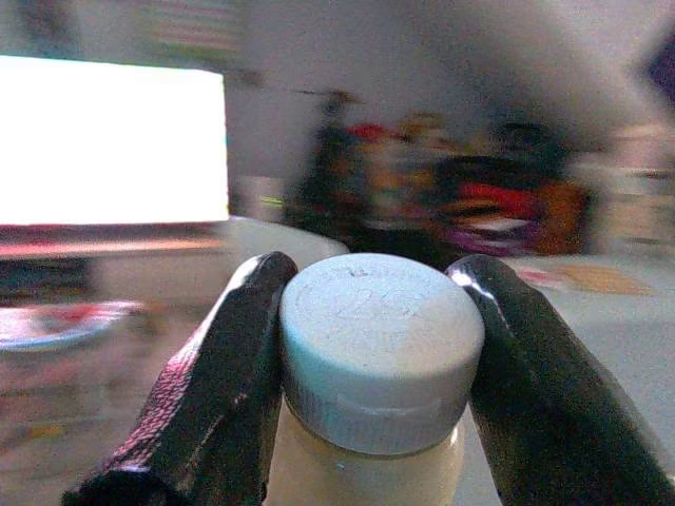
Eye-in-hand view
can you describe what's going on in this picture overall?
two dark gripper fingers are holding a bottle with a white ridged cap, close to the camera. behind it is a blurry room with a bright glowing screen on the left and a pile of colourful clutter in the middle. there are pale surfaces on the right and a sloped wall or ceiling above.
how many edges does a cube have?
twelve edges
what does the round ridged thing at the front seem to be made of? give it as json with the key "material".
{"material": "plastic"}
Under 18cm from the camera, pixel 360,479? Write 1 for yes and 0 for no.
1
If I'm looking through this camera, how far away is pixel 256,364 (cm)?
6.1
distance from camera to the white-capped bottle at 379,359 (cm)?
6.5
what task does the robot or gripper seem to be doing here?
gripping or picking up a bottle
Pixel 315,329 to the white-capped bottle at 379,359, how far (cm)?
1.2
